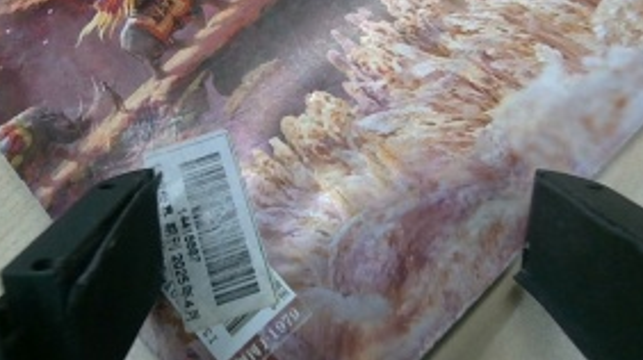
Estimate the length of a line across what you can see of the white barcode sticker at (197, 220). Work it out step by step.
Actual size ≈ 4.1 cm
Edge pixels: (174, 147), (229, 318)
Size in the image = √((229 − 174)² + (318 − 147)²) = 180 px
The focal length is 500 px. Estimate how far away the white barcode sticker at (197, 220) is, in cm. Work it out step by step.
Depth = focal length × actual size ÷ size in the image = 500 × 4.1 ÷ 180 = 11.4 cm
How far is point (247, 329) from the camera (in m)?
0.105
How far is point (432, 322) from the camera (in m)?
0.105
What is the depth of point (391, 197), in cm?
11.2
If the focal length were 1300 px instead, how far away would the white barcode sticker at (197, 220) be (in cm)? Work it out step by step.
Depth = focal length × actual size ÷ size in the image = 1300 × 4.1 ÷ 180 = 29.6 cm
